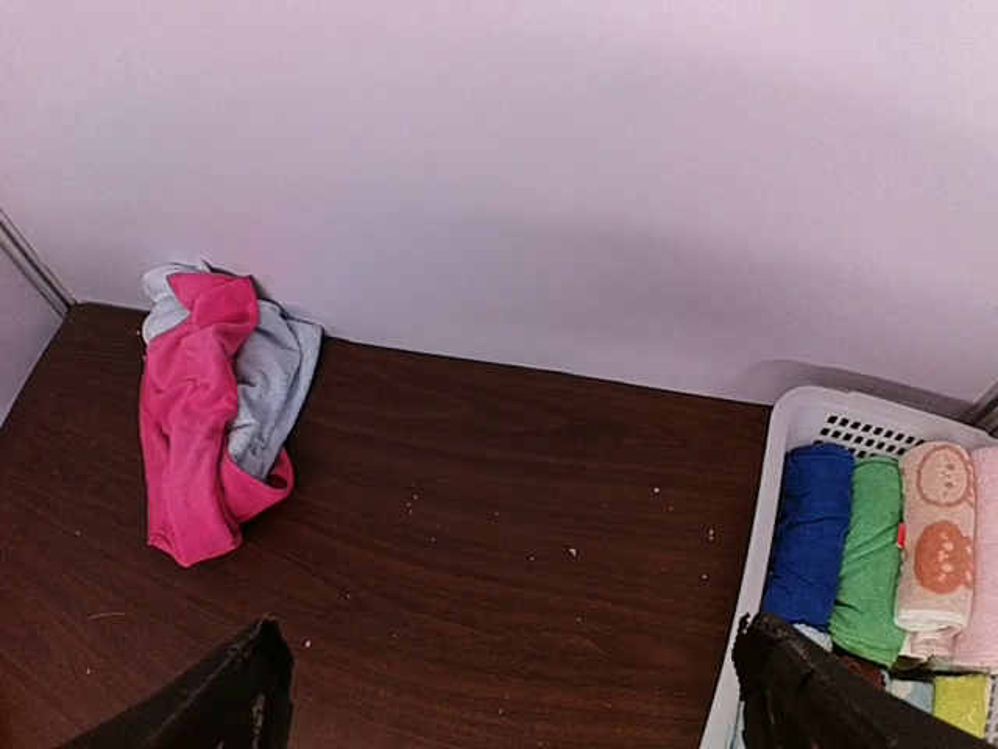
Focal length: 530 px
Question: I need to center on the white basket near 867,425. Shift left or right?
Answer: Right.

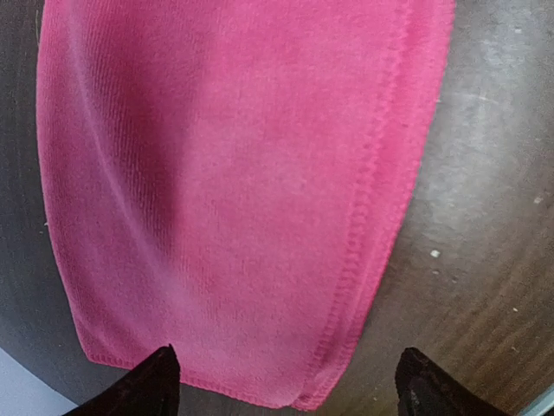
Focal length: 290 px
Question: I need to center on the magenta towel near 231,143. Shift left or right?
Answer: Left.

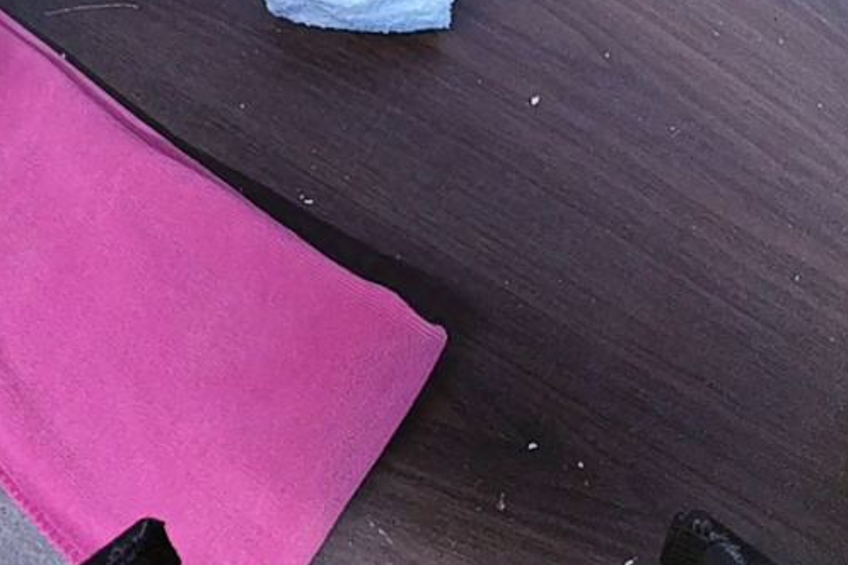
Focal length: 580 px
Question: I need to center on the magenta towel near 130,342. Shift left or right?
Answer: Left.

